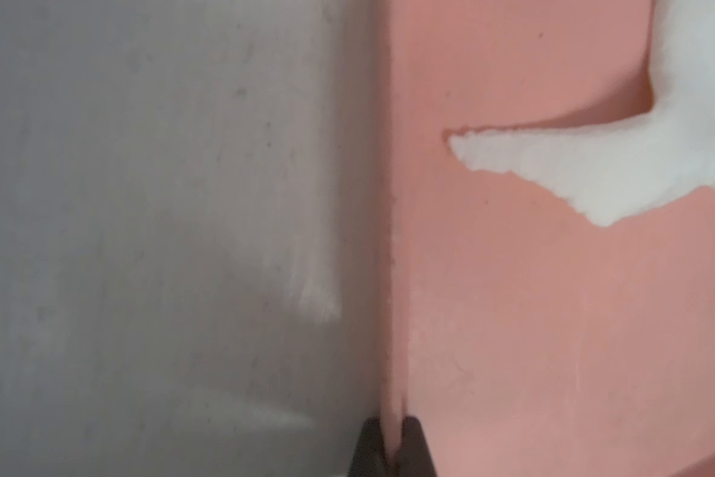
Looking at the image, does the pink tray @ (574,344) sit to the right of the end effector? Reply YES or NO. YES
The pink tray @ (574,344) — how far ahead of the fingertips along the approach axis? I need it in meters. 0.020
